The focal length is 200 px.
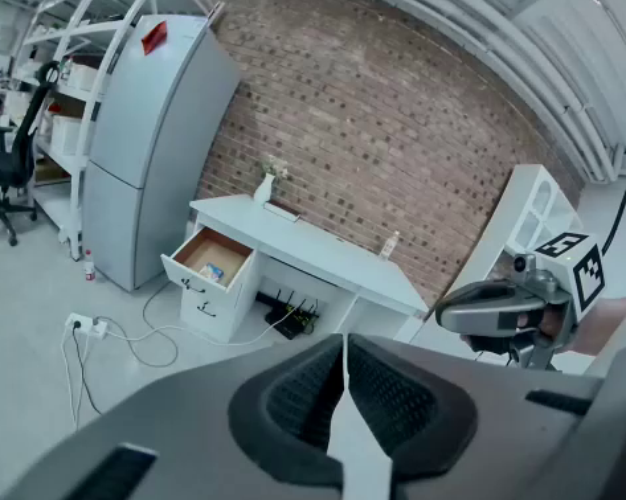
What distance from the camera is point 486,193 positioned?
1.29 metres

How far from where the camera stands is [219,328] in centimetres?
115.5

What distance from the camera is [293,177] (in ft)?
4.57

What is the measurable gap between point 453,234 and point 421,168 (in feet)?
2.08

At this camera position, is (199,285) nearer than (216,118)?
Yes

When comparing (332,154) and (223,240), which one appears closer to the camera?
(223,240)

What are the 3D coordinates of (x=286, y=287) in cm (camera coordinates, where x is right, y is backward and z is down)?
(-21.3, -159.4, 30.0)

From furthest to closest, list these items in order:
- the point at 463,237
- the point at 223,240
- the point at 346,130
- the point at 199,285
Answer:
the point at 463,237 > the point at 346,130 > the point at 223,240 > the point at 199,285

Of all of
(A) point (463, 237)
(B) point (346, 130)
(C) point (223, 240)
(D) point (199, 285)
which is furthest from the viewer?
(A) point (463, 237)

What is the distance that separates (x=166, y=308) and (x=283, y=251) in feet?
3.25

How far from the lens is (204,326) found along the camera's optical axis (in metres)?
1.17

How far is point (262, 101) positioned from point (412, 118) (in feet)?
3.62

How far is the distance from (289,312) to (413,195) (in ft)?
4.51

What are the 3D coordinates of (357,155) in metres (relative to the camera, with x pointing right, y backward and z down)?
(0.308, -1.306, -0.678)

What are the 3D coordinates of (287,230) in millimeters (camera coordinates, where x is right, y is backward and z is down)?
(-143, -1129, -107)

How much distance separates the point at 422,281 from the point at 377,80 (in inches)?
65.98

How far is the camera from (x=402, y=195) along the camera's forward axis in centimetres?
136.4

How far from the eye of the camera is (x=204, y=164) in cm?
140.8

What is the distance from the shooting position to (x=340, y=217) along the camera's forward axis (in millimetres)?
1458

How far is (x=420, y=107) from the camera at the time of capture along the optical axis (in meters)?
1.14

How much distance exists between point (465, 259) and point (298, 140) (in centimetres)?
172.9

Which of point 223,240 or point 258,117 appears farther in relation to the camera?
point 258,117

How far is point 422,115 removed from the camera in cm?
115.9
